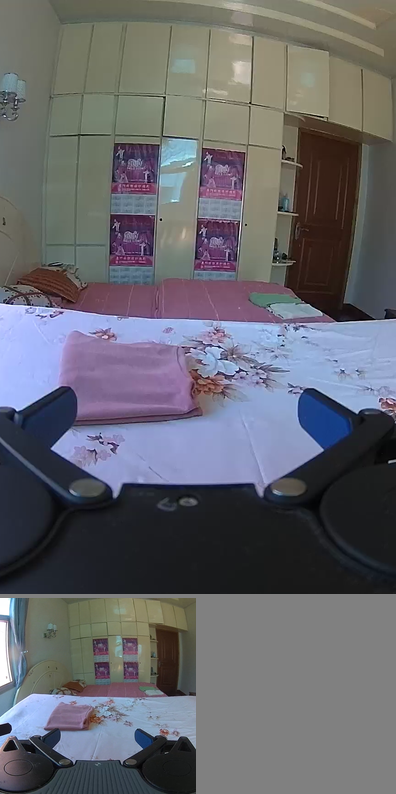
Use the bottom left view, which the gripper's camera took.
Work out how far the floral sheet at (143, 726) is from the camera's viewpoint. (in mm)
534 millimeters

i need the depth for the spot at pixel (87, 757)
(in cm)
38.0 centimeters

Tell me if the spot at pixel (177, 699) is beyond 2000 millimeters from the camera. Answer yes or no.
No

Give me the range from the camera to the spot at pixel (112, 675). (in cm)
283.9 centimeters

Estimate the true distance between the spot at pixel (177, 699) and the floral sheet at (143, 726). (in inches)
19.8 inches

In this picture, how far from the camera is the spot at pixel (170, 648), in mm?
2706 millimeters

